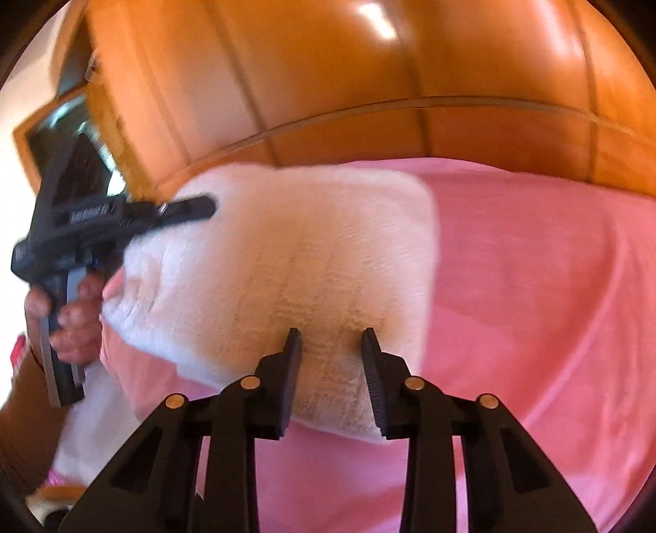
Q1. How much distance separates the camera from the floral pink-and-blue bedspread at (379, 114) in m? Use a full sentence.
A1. I can't find the floral pink-and-blue bedspread in this picture.

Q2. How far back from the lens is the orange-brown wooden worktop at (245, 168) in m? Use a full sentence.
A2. No orange-brown wooden worktop in view, so I can't say.

